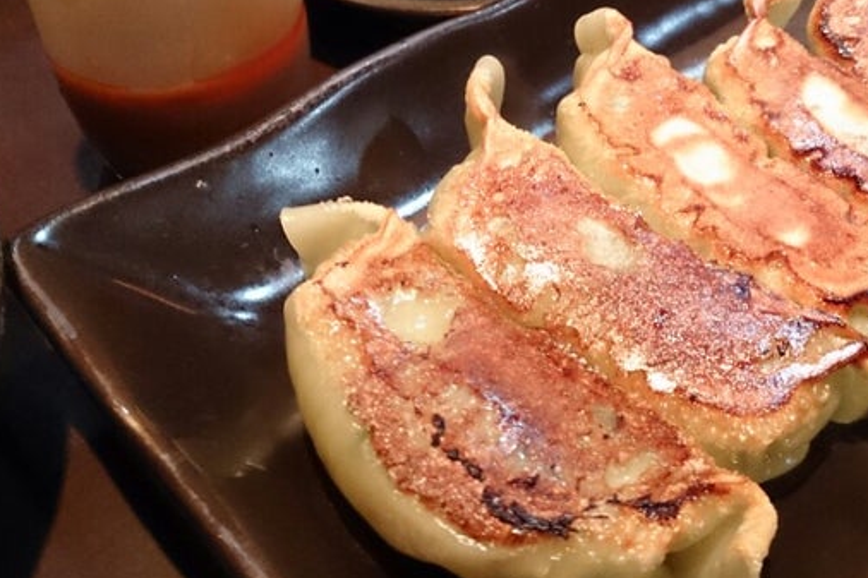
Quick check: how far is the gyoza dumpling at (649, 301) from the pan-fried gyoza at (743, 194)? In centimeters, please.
3.2 centimetres
